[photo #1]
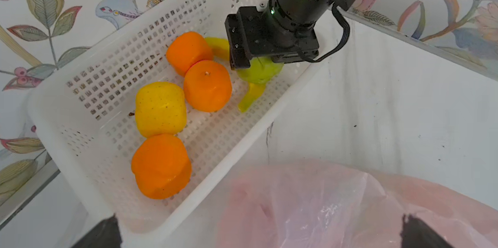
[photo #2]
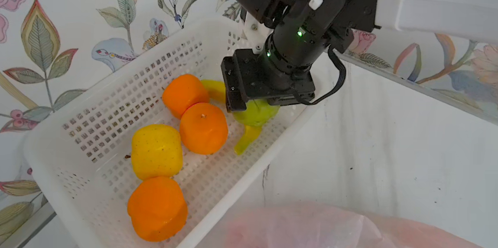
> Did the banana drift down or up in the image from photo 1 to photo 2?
down
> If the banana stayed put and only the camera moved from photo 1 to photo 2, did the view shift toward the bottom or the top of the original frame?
the top
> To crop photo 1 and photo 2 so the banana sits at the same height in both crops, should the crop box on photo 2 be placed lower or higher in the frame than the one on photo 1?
lower
